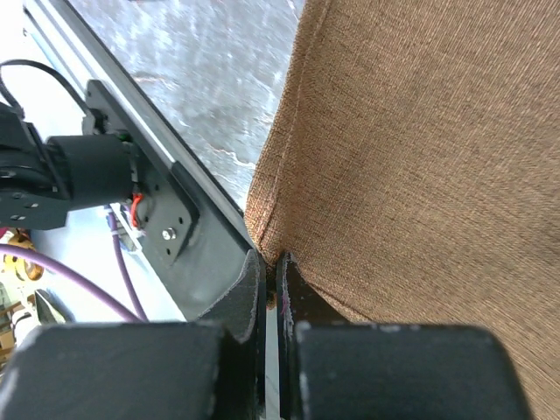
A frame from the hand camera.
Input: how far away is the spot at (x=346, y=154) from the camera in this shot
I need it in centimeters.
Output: 16.0
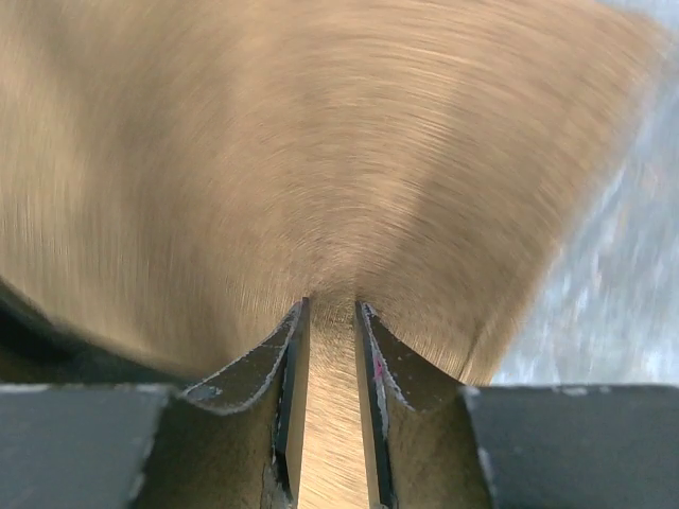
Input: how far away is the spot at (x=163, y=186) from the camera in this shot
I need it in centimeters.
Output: 16.0
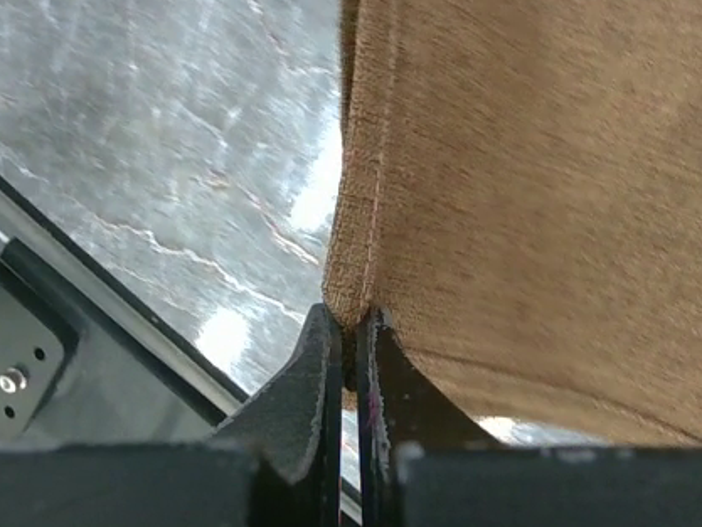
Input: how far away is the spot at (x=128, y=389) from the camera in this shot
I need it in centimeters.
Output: 28.3
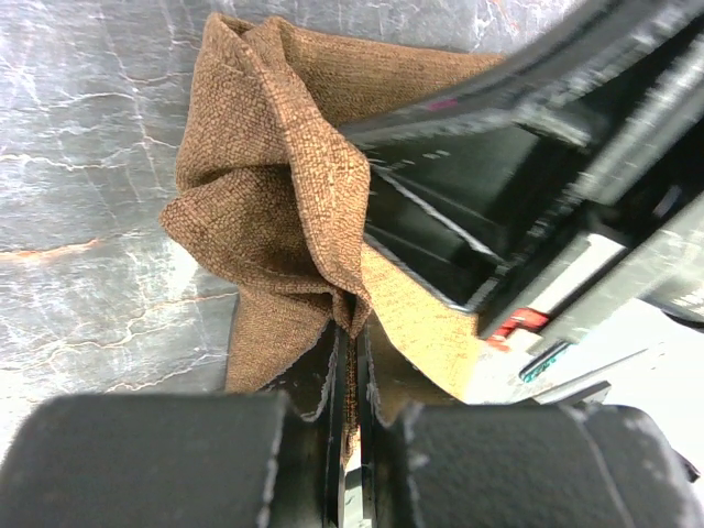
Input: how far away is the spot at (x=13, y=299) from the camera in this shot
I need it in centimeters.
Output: 13.3
